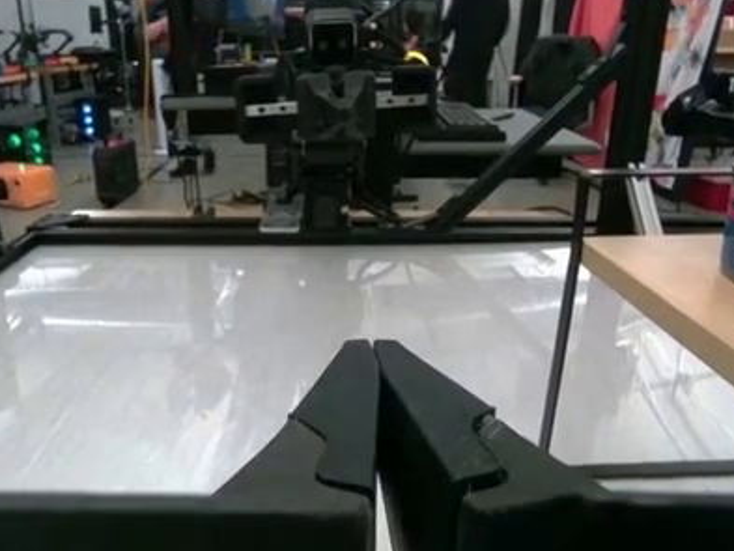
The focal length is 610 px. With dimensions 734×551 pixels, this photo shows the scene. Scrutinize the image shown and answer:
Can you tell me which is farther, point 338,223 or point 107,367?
point 338,223

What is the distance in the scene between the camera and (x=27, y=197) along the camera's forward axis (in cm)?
366.6

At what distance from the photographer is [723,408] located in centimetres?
47.7

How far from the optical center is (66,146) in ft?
15.58

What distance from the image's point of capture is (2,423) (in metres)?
0.42

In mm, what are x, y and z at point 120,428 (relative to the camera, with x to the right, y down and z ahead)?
(-176, 109, 418)

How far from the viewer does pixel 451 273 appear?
70.8 cm

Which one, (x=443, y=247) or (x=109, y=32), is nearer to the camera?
(x=443, y=247)

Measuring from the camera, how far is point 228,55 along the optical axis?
1.13 metres

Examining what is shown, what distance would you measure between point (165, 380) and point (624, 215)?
0.57 meters

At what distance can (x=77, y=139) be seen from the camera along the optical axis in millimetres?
4701

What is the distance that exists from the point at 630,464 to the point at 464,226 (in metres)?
0.49

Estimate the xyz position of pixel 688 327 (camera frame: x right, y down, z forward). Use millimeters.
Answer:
(113, 18, 222)

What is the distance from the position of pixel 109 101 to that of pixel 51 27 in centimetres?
70.9

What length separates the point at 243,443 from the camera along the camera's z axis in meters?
0.41

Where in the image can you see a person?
[475, 6]

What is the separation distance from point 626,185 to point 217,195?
0.59m
